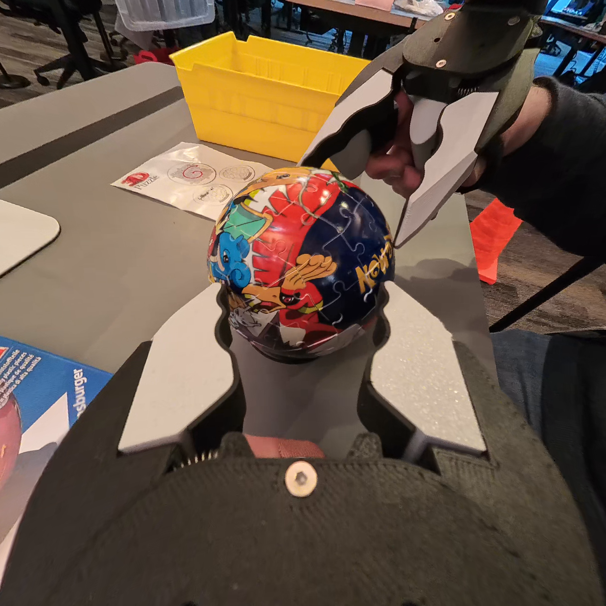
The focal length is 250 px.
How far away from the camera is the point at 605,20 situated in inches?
104.63

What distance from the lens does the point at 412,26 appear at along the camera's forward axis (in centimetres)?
117.1

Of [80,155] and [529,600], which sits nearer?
[529,600]

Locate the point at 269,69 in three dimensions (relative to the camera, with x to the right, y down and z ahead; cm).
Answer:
(-6.3, -43.1, 47.0)

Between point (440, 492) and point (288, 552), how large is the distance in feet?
0.10

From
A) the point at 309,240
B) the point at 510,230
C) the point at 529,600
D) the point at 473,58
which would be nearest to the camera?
the point at 529,600

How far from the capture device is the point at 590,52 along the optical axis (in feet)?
10.98

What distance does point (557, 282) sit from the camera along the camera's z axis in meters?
0.64

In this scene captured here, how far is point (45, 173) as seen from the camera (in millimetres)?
326

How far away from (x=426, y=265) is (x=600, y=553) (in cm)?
26.1

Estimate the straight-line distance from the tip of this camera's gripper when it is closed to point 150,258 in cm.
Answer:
20.3

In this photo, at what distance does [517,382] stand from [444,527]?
12.38 inches

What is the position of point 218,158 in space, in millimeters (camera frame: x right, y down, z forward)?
(-131, -224, 395)

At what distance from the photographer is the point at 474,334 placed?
0.839 feet

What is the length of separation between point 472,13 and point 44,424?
34.8 cm

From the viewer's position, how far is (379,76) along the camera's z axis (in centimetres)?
18.2

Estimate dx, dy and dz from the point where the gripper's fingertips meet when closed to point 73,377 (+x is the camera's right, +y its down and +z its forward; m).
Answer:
(-0.131, 0.053, 0.002)

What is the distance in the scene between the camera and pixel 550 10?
12.091ft

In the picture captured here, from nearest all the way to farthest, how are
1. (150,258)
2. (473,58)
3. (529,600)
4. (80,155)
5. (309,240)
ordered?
(529,600) < (309,240) < (473,58) < (150,258) < (80,155)

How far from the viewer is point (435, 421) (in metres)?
0.06

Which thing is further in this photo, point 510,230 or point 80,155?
point 510,230

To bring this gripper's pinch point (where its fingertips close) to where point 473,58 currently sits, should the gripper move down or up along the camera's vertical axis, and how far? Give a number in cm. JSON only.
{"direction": "up", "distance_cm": 13.8}

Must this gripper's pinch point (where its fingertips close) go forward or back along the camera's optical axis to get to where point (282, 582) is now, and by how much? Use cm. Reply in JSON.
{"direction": "back", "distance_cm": 10.5}

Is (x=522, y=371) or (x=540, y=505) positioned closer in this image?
(x=540, y=505)

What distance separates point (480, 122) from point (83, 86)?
709 mm

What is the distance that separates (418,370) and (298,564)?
0.06 m

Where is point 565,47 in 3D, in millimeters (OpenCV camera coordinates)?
(4284, -4171, 4155)
